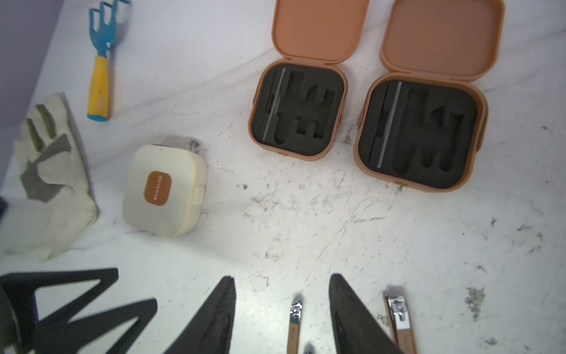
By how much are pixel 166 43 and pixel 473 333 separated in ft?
1.697

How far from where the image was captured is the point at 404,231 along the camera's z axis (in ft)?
0.685

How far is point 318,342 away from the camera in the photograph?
8.46 inches

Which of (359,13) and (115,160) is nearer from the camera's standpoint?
(359,13)

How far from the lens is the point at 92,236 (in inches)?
12.39

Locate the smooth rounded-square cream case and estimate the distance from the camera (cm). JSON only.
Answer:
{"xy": [166, 189], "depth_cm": 25.8}

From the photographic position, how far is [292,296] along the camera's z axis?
0.746ft

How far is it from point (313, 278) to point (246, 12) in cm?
35.1

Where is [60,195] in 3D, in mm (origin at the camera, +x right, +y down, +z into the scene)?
(-375, 35, 339)

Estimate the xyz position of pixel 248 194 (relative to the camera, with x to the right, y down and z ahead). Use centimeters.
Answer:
(-4.0, 2.5, 25.7)

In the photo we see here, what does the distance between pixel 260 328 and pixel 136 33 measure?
1.547ft

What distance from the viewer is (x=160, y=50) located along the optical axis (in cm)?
32.6

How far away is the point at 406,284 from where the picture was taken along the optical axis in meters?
0.202

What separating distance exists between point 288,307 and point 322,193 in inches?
5.02

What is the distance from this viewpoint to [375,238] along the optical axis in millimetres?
215

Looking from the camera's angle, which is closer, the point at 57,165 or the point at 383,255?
the point at 383,255

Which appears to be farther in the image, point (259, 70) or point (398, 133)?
point (259, 70)

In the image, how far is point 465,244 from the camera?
19.4cm
